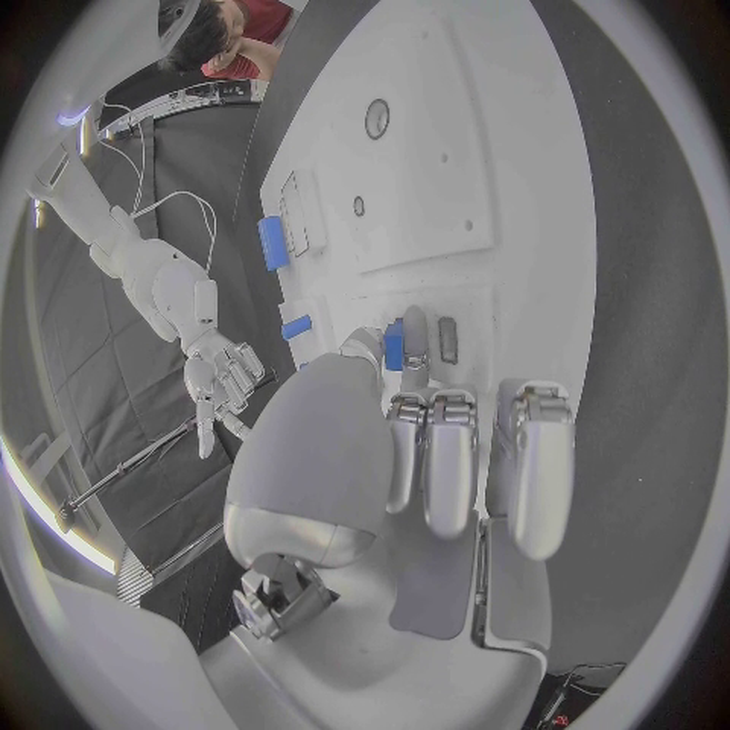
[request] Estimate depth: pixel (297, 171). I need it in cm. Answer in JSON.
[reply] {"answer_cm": 16.7}
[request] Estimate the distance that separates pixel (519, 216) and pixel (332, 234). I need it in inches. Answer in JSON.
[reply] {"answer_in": 6.4}
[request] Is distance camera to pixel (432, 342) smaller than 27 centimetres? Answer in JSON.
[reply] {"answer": true}
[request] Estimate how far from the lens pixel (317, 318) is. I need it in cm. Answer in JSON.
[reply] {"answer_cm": 24.3}
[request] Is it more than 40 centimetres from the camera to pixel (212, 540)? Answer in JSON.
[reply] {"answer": true}
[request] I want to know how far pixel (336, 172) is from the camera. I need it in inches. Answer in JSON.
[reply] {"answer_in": 5.7}
